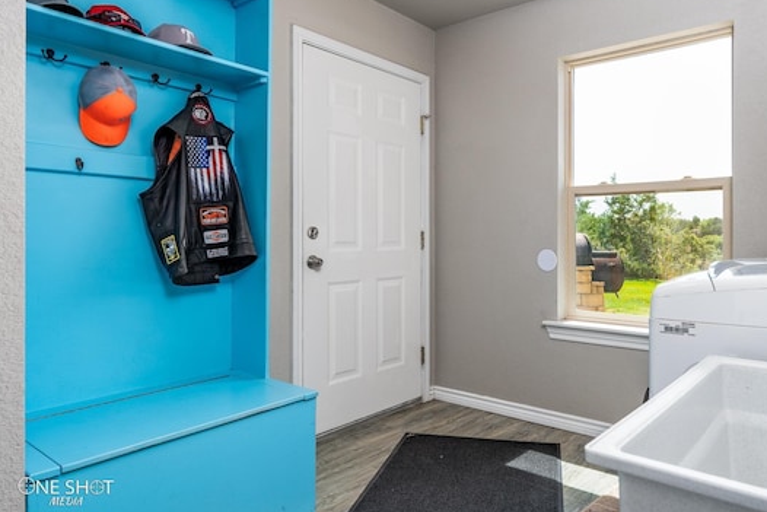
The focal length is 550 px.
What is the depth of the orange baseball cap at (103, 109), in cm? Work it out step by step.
Endpoints: (107, 62), (107, 147)
Real span ≈ 28.8 cm
Apparent span = 147 - 62 = 85 px
Distance from the camera = focal length × real span / apparent span = 550 × 28.8 / 85 = 186.4 cm
